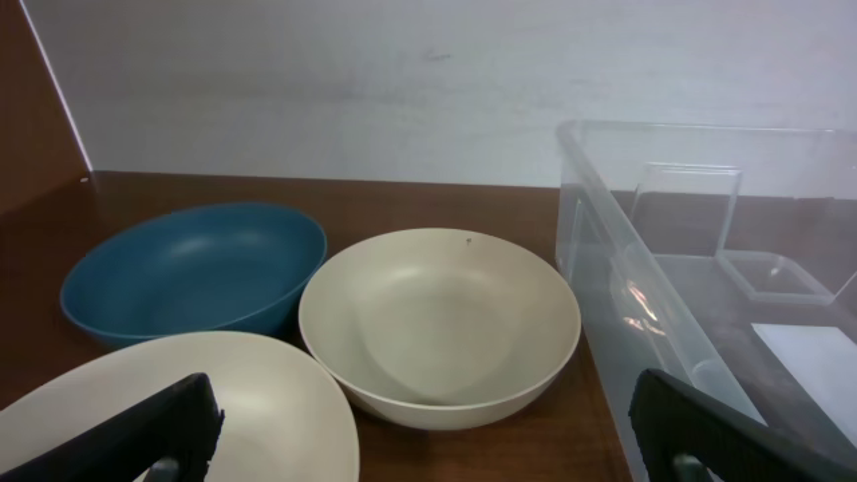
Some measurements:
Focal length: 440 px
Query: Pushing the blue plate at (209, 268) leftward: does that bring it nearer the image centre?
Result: no
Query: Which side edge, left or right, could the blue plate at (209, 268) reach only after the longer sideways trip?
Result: right
